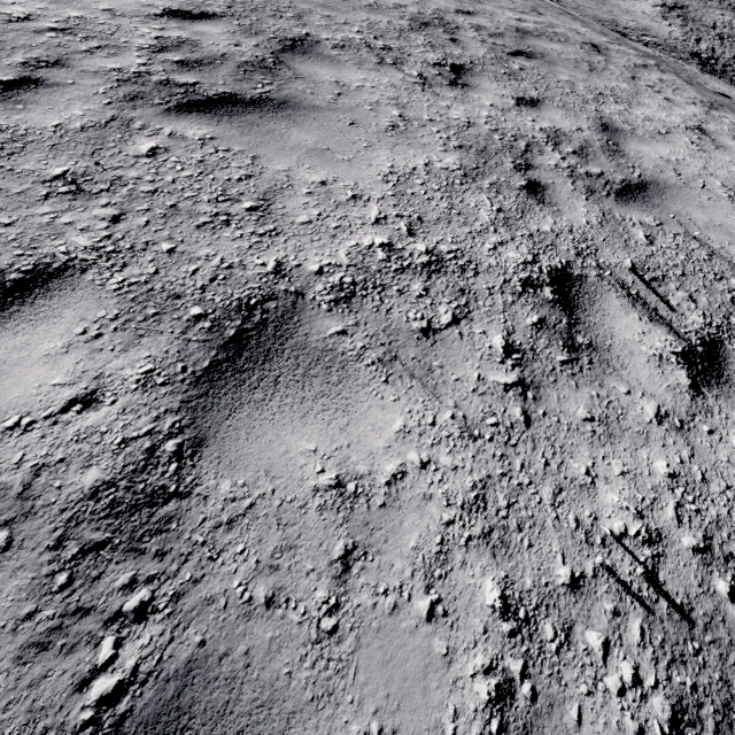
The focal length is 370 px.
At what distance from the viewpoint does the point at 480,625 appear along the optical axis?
1.36 m

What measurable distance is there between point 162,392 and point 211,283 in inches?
27.2

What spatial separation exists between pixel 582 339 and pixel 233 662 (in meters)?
2.45

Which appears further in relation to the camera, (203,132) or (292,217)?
(203,132)

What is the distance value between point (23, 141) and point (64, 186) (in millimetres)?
517

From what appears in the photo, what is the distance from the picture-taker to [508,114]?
14.3ft

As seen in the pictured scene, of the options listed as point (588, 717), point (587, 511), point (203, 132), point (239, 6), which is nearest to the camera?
point (588, 717)

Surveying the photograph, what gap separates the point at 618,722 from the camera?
4.20 feet

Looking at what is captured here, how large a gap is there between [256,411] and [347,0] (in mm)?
7135

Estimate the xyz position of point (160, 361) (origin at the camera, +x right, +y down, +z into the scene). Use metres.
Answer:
(-0.94, -0.03, 1.67)

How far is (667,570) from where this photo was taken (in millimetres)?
1626

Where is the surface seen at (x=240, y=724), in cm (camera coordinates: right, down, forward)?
(-37, 105, 108)

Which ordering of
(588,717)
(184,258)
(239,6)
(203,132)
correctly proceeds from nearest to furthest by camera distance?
(588,717) → (184,258) → (203,132) → (239,6)

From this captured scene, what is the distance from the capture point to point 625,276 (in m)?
2.91

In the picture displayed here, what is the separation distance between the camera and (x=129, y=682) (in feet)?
3.56

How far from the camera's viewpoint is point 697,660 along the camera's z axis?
144cm

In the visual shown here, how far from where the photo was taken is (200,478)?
1.43 m

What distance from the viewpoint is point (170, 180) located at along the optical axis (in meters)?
2.38

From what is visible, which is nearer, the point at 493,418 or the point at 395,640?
the point at 395,640

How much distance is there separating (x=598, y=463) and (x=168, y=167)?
315 centimetres

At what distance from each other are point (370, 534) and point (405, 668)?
0.43 m

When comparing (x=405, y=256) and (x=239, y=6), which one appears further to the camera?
(x=239, y=6)

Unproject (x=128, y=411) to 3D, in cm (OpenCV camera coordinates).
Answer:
(-99, 18, 152)
